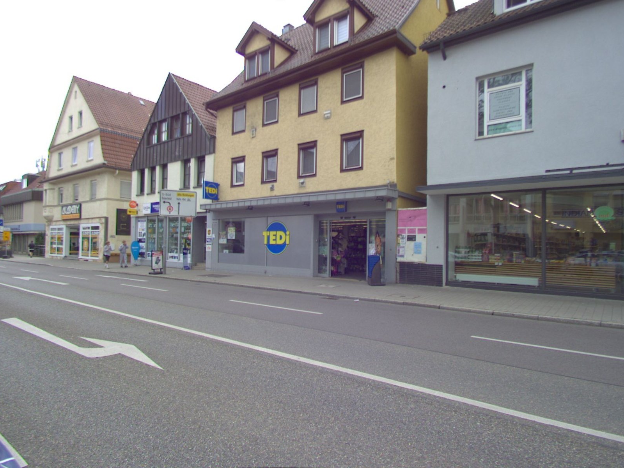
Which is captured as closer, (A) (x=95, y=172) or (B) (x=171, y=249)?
(B) (x=171, y=249)

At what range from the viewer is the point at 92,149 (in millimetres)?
30016

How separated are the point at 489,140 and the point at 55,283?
15.7m

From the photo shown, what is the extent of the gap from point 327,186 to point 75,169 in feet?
86.1

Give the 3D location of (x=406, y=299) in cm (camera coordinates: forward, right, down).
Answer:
(1076, 255, 173)

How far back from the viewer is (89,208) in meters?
29.7

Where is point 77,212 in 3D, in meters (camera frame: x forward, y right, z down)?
(30.89, -19.47, -1.75)

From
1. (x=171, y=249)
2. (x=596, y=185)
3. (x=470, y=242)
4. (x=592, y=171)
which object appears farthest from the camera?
(x=171, y=249)

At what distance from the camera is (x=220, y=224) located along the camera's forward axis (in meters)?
20.3

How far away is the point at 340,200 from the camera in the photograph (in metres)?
15.2

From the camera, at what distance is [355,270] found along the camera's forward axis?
787 inches

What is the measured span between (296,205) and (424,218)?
18.1ft

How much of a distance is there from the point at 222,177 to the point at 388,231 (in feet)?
32.6

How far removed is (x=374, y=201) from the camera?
14.7m

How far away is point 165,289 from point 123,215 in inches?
757

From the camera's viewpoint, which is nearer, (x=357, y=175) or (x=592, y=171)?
(x=592, y=171)

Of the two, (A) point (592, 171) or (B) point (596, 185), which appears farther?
(B) point (596, 185)

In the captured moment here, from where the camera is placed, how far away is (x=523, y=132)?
1194 centimetres

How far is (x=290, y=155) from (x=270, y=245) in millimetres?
4077

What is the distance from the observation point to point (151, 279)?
17.1 m

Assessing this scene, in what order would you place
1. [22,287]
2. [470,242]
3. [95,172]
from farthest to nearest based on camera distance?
1. [95,172]
2. [470,242]
3. [22,287]

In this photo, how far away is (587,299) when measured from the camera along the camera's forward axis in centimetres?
1055

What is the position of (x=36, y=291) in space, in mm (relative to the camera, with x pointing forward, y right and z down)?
(11175, -8323, 1693)
